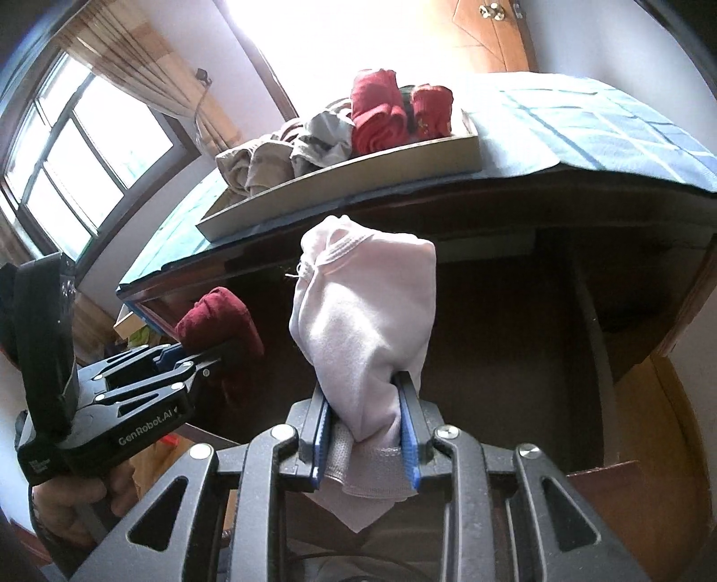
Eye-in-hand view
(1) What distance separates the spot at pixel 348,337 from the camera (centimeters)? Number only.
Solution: 9.5
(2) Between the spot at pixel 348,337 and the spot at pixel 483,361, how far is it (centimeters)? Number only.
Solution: 23.5
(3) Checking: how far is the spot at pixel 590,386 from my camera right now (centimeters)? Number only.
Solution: 19.4
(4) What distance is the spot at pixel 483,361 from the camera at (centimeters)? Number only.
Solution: 27.9
